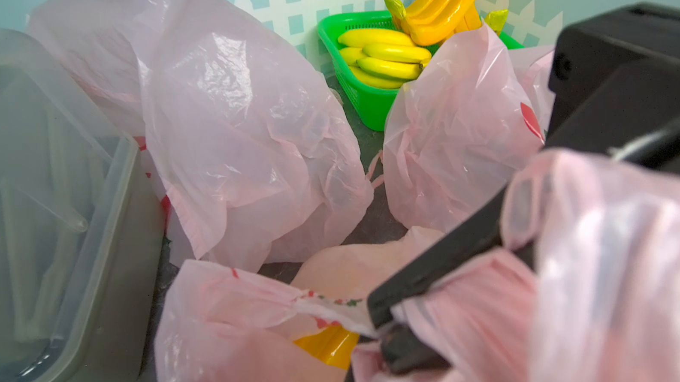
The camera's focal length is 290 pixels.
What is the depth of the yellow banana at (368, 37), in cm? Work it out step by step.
Real size ≈ 13.8 cm
Opposite edges: (337, 39), (407, 36)
Size in the image = √((407 - 337)² + (39 - 36)²) = 70 px
Depth = focal length × real size / size in the image = 290 × 13.8 / 70 = 57.2 cm
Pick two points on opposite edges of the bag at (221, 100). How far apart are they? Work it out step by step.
Real size ≈ 14.8 cm
Opposite edges: (150, 153), (293, 48)
Size in the image = √((293 - 150)² + (153 - 48)²) = 177 px
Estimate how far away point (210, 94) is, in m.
0.218
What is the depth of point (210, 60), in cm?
22.2
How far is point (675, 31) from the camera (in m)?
0.073
